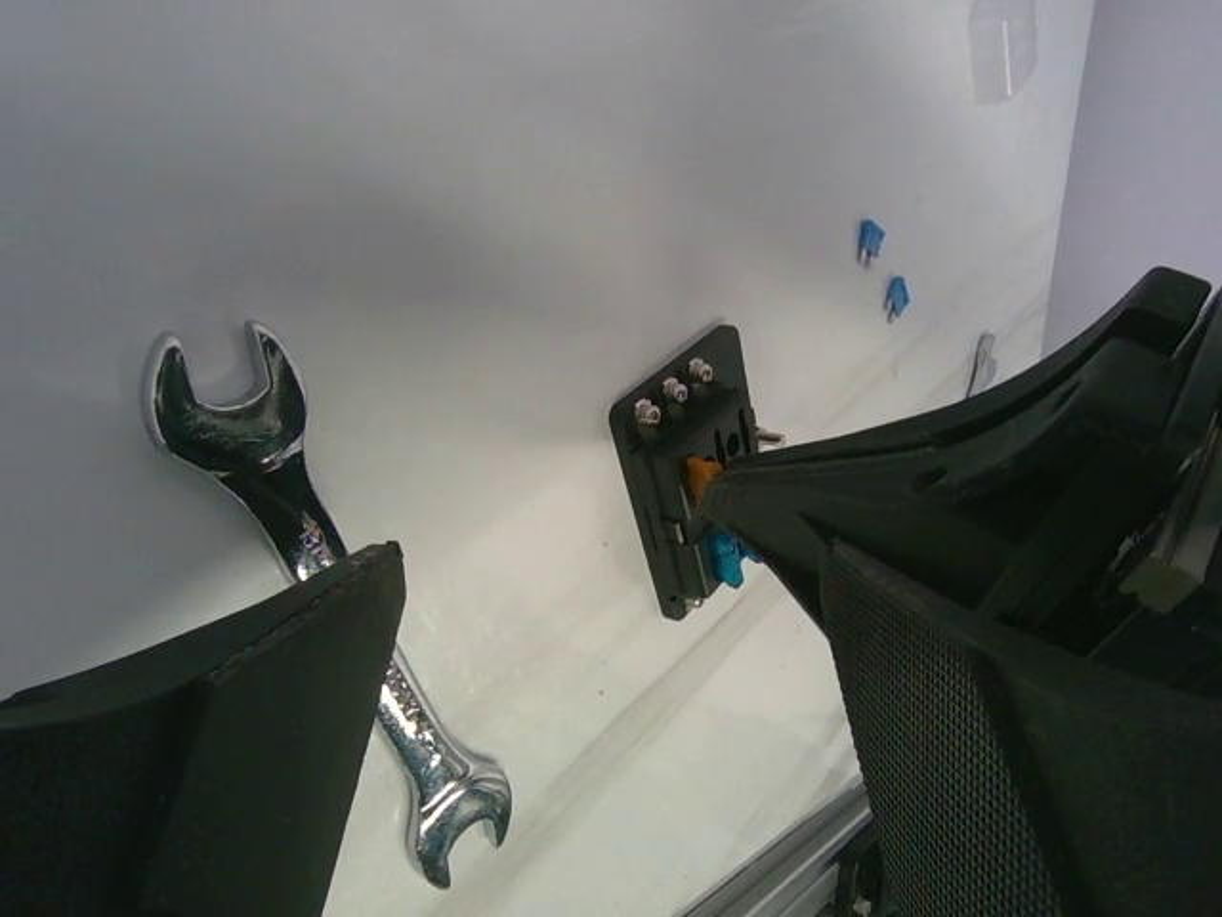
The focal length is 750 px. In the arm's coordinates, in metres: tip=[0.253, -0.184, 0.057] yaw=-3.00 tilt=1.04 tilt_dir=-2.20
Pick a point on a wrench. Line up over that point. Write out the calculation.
Wrench: at (243, 444)
Going straight down, the gripper lands at: (423, 507)
Offset right in the picture: about -0.042 m
Offset up in the picture: about 0.022 m
Picture right, in the arm's axes = (cos(yaw), sin(yaw)) = (cos(-3.00), sin(-3.00)) = (-0.990, -0.141)
Picture up, in the arm's axes = (-sin(yaw), cos(yaw)) = (0.141, -0.990)
Move = offset right * picture right + offset up * picture up = -0.042 * (-0.990, -0.141) + 0.022 * (0.141, -0.990) = (0.045, -0.016) m
New position = tip + move = (0.253, -0.184) + (0.045, -0.016) = (0.298, -0.200) m
Distance to move = sqrt(0.045^2 + (-0.016)^2) = 0.048 m
Already lined up (within 0.02 m)? 0.048 >= 0.02, so no
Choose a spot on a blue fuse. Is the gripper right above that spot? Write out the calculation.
Blue fuse: at (871, 234)
Going straight down, the gripper lands at: (423, 507)
Offset right in the picture: about 0.257 m
Offset up in the picture: about 0.081 m
Picture right, in the arm's axes = (cos(yaw), sin(yaw)) = (cos(-3.00), sin(-3.00)) = (-0.990, -0.141)
Picture up, in the arm's axes = (-sin(yaw), cos(yaw)) = (0.141, -0.990)
Move = offset right * picture right + offset up * picture up = 0.257 * (-0.990, -0.141) + 0.081 * (0.141, -0.990) = (-0.243, -0.116) m
New position = tip + move = (0.253, -0.184) + (-0.243, -0.116) = (0.010, -0.300) m
Distance to move = sqrt((-0.243)^2 + (-0.116)^2) = 0.269 m
Lined up (within 0.02 m)? 0.269 >= 0.02, so no
